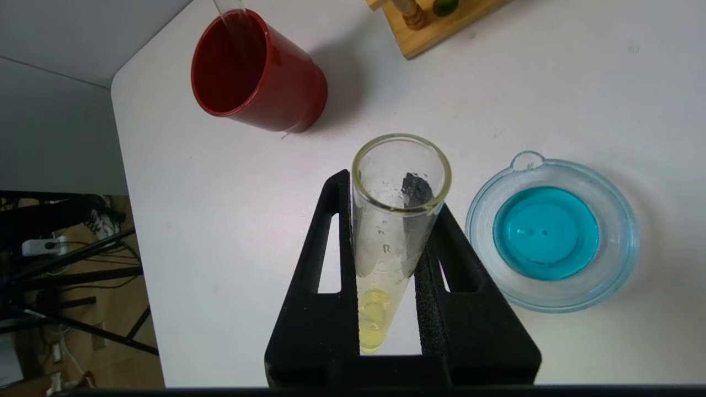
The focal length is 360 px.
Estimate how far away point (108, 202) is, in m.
1.813
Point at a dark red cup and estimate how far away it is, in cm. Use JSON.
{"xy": [263, 90], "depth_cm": 25.2}
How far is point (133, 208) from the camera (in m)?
0.459
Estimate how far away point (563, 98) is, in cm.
24.3
